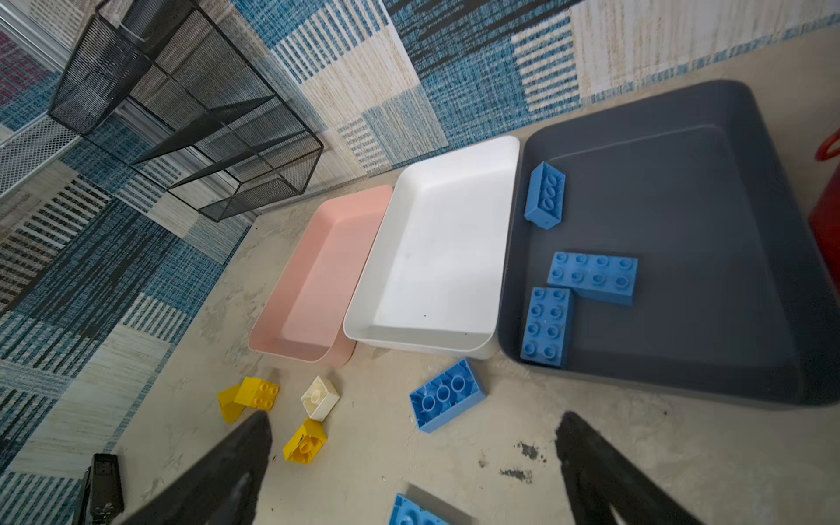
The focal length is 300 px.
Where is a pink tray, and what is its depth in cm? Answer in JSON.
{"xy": [318, 272], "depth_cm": 50.7}
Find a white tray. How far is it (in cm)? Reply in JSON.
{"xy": [436, 254], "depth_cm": 38.7}
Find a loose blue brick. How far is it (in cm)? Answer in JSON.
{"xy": [447, 395], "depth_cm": 27.1}
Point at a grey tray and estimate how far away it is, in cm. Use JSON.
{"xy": [681, 218], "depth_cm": 25.8}
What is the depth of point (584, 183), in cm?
32.8
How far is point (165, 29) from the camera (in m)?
0.457
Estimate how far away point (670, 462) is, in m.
0.188
